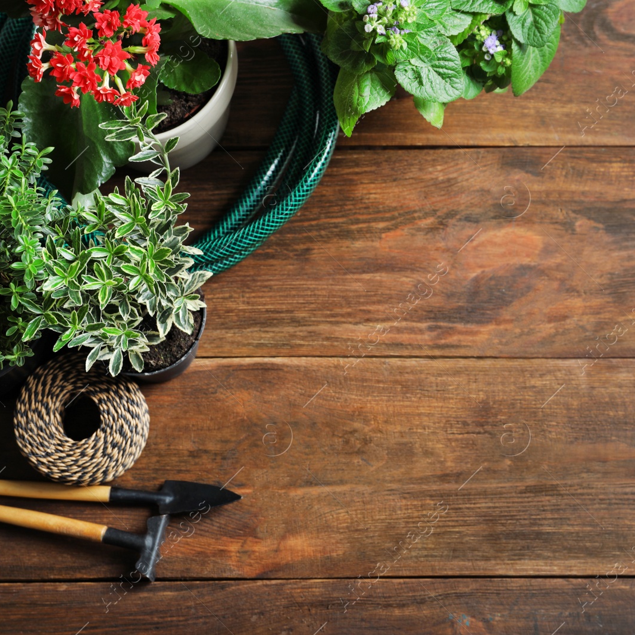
Operator: How wide does the hand have to open to take the green leaf at (x=72, y=137)? Reply in plain English.
Robot: Best guess: 7.2 cm.
Operator: How far away does the white ceramic pot at (x=204, y=121) sit from the point where this was shot? Reply in plain English.
Robot: Looks like 74.3 cm.
Operator: Is the jute rope coil small enough across to fit a 25 cm opening?
Robot: Yes
Operator: Can you see whether the potted plant at (x=127, y=268) or the coiled hose at (x=275, y=169) is farther from the camera? Reply in plain English.
Robot: It's the coiled hose.
